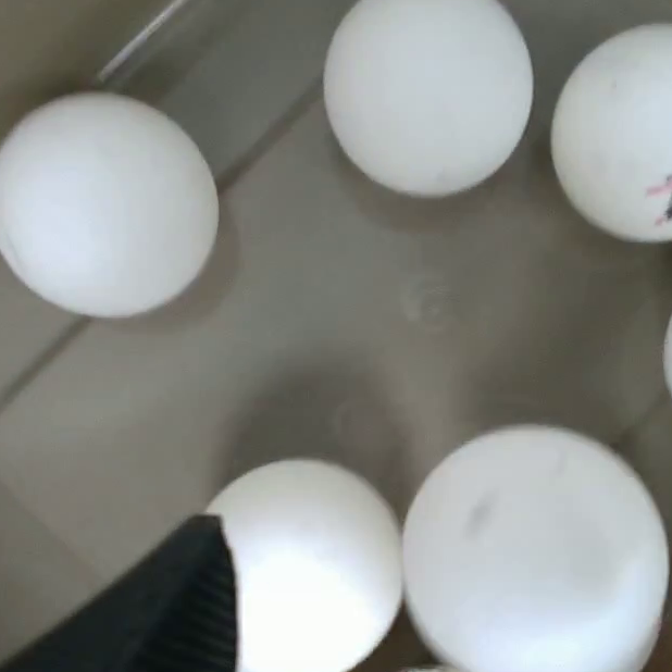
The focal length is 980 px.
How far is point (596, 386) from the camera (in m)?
0.212
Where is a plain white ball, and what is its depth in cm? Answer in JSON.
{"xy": [536, 548], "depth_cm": 17.6}
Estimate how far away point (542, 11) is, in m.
0.220
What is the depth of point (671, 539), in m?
0.212
